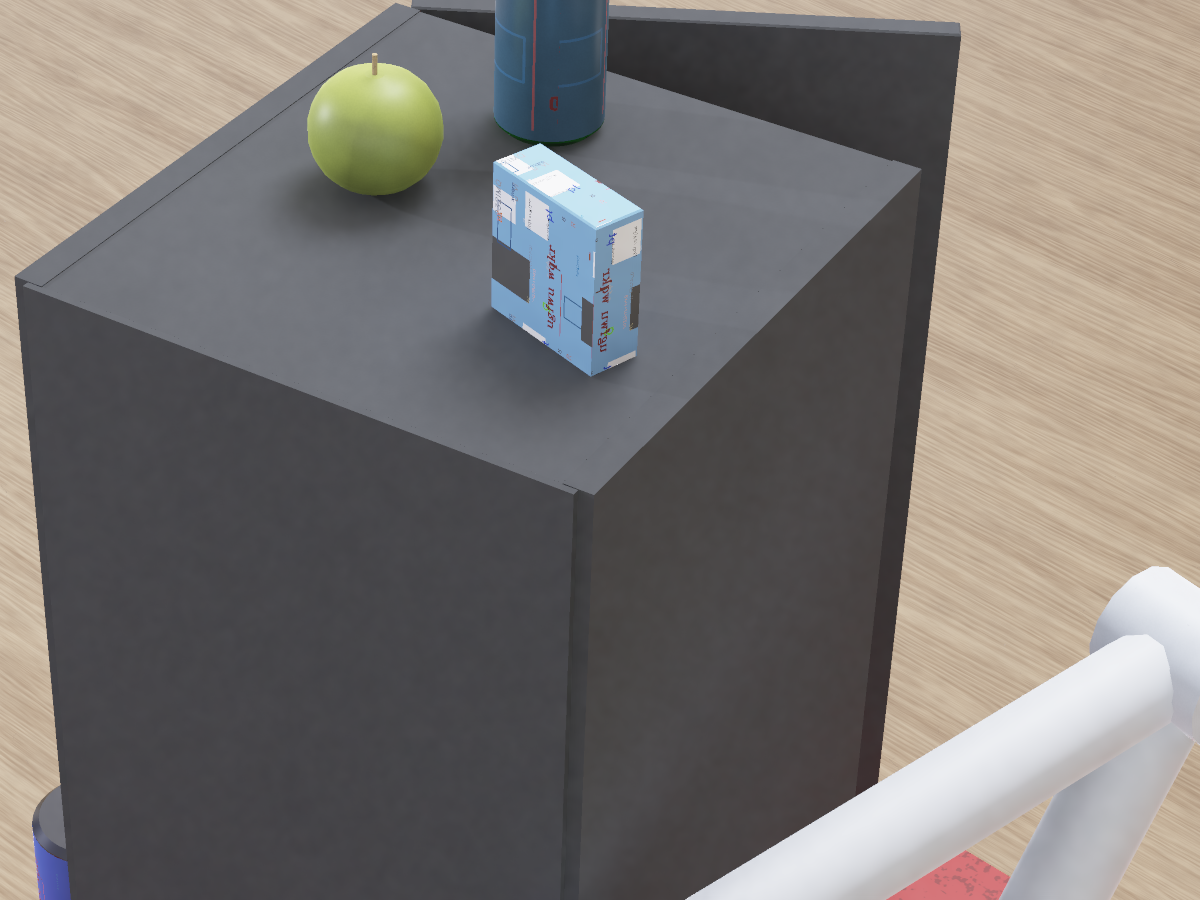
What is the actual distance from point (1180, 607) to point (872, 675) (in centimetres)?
36.7

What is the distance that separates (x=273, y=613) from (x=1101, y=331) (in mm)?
2207

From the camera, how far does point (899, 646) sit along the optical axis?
120.20 inches

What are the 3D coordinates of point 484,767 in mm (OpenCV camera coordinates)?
(-51, 139, 1399)

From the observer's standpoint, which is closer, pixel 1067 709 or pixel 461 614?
pixel 461 614

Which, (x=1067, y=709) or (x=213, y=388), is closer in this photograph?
(x=213, y=388)

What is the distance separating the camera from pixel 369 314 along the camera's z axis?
1.39 metres

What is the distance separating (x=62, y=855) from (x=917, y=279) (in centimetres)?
56.8

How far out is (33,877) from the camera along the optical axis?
2.76 meters

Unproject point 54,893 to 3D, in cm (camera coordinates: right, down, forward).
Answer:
(-30.6, 24.9, 178.9)

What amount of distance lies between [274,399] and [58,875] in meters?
0.53

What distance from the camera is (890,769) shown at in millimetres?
2910

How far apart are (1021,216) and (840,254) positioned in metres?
2.29

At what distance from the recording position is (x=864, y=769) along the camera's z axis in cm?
190.1

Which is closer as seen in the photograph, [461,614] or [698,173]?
[461,614]

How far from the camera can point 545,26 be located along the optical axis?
146.5 cm

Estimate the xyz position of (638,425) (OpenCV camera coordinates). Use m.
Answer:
(0.016, -0.010, 1.325)

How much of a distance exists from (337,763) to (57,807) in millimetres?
395

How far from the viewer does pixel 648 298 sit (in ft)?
4.61

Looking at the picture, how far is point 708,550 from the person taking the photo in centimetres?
141.8

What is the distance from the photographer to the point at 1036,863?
155.0 cm
